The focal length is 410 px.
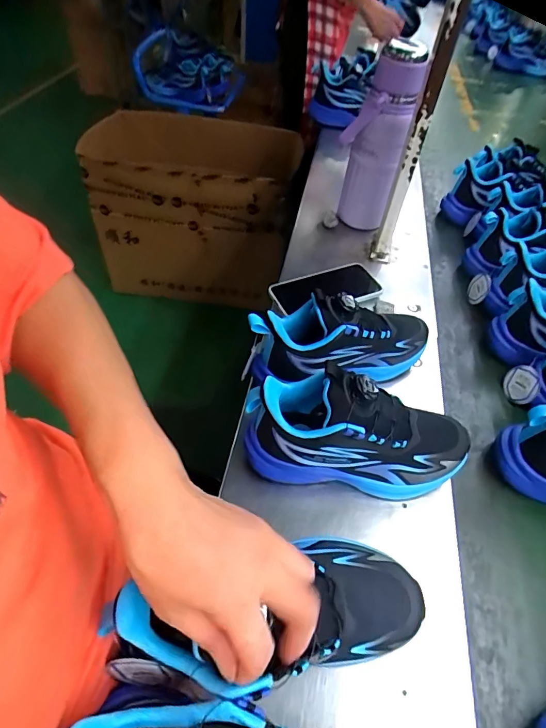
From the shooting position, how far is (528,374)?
517 millimetres

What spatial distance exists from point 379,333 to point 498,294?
27.1 centimetres

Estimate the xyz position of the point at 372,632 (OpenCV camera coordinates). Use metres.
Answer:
(0.073, 0.195, 0.296)

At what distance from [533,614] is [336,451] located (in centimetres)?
25.0

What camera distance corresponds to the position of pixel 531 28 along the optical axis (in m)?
1.423

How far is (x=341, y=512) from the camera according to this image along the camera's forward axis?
410mm

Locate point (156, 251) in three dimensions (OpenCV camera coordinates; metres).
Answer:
(-0.427, -0.412, 1.488)

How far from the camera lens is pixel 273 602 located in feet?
0.724

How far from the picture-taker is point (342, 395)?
35.6 centimetres

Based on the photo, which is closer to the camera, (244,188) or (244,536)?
(244,536)

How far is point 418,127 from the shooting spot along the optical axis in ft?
1.743

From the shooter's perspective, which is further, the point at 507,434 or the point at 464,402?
the point at 464,402

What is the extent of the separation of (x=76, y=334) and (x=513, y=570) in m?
0.463

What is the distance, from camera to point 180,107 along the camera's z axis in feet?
5.486

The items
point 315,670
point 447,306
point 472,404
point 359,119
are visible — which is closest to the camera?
point 315,670

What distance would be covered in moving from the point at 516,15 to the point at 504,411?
7.361ft

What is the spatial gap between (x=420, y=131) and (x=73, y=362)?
521mm

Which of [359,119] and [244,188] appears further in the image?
[244,188]

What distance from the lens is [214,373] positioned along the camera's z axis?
184.7cm

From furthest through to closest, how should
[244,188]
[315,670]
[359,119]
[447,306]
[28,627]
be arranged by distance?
1. [244,188]
2. [447,306]
3. [359,119]
4. [315,670]
5. [28,627]

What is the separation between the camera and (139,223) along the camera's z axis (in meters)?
1.409

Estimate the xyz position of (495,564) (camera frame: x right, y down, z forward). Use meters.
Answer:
(0.226, 0.204, 0.414)

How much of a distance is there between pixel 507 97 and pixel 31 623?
193.7 centimetres
